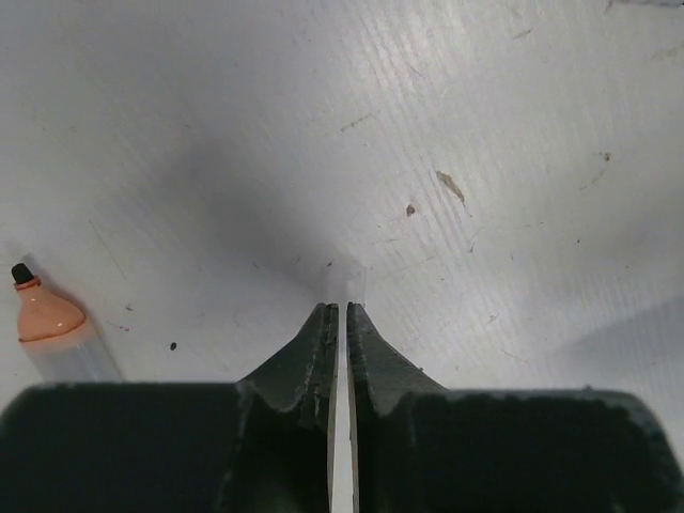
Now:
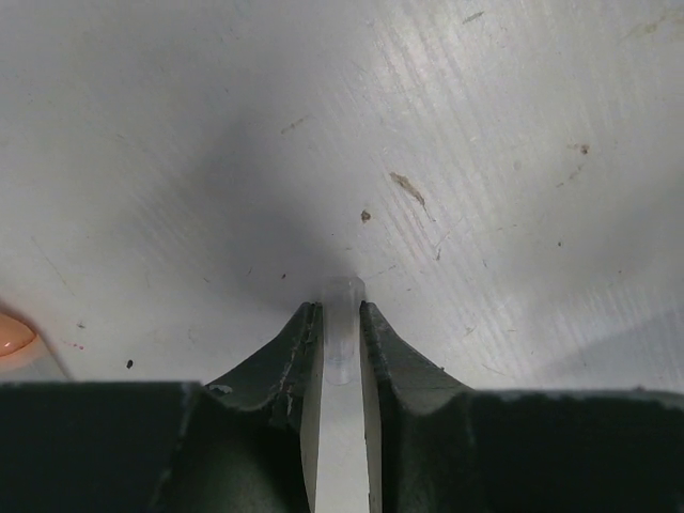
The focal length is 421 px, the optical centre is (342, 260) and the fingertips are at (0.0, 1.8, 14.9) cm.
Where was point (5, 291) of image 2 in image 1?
[58, 272]
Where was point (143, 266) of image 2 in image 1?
[197, 253]
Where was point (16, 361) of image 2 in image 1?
[69, 342]
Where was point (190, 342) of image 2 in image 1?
[234, 326]
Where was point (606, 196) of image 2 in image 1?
[621, 199]
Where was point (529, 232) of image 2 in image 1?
[553, 229]
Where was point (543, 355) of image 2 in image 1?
[555, 341]
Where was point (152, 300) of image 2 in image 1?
[202, 285]
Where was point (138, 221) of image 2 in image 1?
[197, 210]
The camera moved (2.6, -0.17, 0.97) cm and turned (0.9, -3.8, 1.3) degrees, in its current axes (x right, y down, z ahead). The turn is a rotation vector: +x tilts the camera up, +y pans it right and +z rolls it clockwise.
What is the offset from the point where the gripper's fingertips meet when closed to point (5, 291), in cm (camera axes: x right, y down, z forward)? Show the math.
Match in image 1: (58, 272)
Lens distortion: small
Corrected for the turn = (58, 272) rotated by (-0.9, 3.8, -1.3) degrees = (97, 284)
Disparity in x = 97 − 5 = 92 px
Pixels from centre = 97 − 342 = -245 px
Depth = (focal length × move right − pixels from centre × move ahead) ÷ disparity = (421 × 2.6 − (-245) × 0.97) ÷ 92 = (1094.6 − (-237.65)) ÷ 92 = 1332.25 ÷ 92 = 14.5 cm
Right of the camera ≈ -11.8 cm
Down from the camera ≈ 1.1 cm
From the fingertips = (right, down, depth) − fingertips = (-11.8, 1.1, 14.5) − (0.0, 1.8, 14.9) = (-11.8, -0.7, -0.4) cm
Would closing now pinch that exact spot? no
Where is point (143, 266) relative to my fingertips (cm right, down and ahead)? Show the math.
Match in image 1: (197, 253)
Lens distortion: small
Corrected for the turn = (197, 253) rotated by (-0.9, 3.8, -1.3) degrees = (228, 263)
Disparity in x = 228 − 143 = 85 px
Pixels from centre = 228 − 342 = -114 px
Depth = (focal length × move right − pixels from centre × move ahead) ÷ disparity = (421 × 2.6 − (-114) × 0.97) ÷ 85 = (1094.6 − (-110.58)) ÷ 85 = 1205.18 ÷ 85 = 14.2 cm
Right of the camera = (x − centre x) × depth ÷ focal length = (143 − 342) × 14.2 ÷ 421 = -6.7 cm
Down from the camera = (y − centre y) × depth ÷ focal length = (266 − 260) × 14.2 ÷ 421 = 0.2 cm
From the fingertips = (right, down, depth) − fingertips = (-6.7, 0.2, 14.2) − (0.0, 1.8, 14.9) = (-6.7, -1.6, -0.7) cm
Would closing now pinch that exact spot? no
